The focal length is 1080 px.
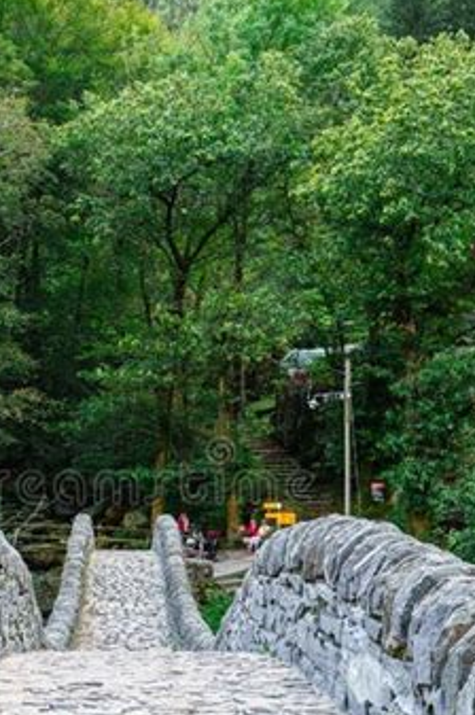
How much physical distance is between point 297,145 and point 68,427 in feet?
27.8

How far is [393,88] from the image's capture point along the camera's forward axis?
21316mm

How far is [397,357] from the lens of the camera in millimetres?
23880

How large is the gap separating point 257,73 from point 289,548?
63.1ft

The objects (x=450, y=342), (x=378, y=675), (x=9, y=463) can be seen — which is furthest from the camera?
(x=9, y=463)

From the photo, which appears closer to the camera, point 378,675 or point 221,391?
point 378,675

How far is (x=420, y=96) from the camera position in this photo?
65.8 feet

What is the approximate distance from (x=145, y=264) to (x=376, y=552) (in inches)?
880

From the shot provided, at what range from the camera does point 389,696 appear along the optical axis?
5026 millimetres

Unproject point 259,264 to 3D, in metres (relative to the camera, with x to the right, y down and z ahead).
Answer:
(0.52, -2.25, 26.98)

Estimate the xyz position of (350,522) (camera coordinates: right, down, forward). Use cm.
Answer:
(78, 114, 743)

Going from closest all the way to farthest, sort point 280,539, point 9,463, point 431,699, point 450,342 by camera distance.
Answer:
point 431,699
point 280,539
point 450,342
point 9,463

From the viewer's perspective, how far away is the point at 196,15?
3506 cm

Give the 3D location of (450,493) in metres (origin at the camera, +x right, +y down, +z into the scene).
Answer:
(3.69, 2.37, 19.02)

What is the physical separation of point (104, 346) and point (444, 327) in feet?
26.1

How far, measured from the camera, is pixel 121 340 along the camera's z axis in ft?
82.0

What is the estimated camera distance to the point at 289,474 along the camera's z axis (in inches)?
1210

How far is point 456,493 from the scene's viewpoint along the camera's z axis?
19.0 m

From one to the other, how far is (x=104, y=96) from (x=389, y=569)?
26.5 m

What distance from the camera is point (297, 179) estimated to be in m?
24.8

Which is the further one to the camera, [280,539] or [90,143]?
[90,143]

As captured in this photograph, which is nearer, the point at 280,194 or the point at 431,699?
the point at 431,699

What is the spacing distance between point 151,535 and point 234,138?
8.97 meters
